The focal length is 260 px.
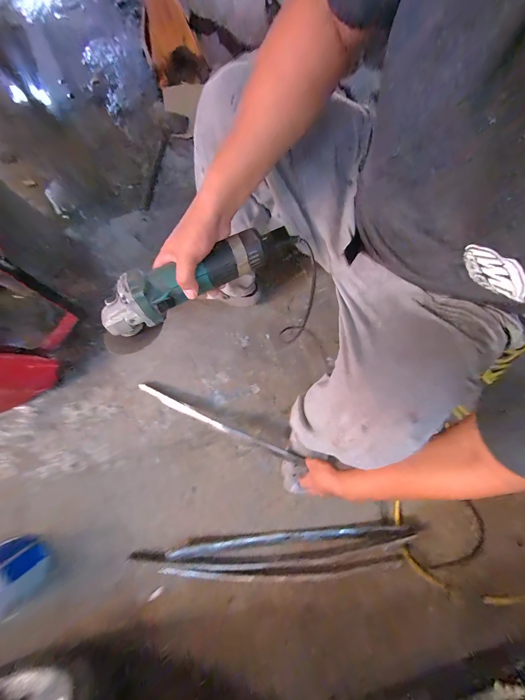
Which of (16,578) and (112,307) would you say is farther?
(16,578)

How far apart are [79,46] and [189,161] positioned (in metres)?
0.65

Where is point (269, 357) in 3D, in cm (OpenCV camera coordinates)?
(2.3, 2.3, 84.6)

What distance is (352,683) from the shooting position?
56.6 centimetres

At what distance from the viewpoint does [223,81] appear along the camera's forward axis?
39.1cm

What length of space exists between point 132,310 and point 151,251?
750 millimetres

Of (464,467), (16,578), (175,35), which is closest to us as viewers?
(464,467)

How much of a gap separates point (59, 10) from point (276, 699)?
2.43 meters

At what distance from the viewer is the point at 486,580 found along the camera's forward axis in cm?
73.5

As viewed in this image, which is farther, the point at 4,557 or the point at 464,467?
the point at 4,557

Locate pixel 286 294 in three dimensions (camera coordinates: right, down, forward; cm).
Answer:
(8.1, -18.6, 85.4)

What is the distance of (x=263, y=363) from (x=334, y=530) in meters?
0.54

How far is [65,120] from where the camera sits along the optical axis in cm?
106.3

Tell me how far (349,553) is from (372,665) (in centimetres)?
20.4

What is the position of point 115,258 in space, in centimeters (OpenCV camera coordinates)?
(-53.4, -33.2, 92.4)

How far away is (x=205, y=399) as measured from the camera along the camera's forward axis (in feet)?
2.65

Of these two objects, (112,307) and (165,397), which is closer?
(112,307)

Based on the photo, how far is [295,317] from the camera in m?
0.86

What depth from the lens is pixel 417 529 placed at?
73.7cm

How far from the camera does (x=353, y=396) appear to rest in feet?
1.02

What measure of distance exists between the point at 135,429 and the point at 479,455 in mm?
838

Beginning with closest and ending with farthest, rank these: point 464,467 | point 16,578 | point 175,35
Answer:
point 464,467 < point 16,578 < point 175,35

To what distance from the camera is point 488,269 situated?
0.25 meters
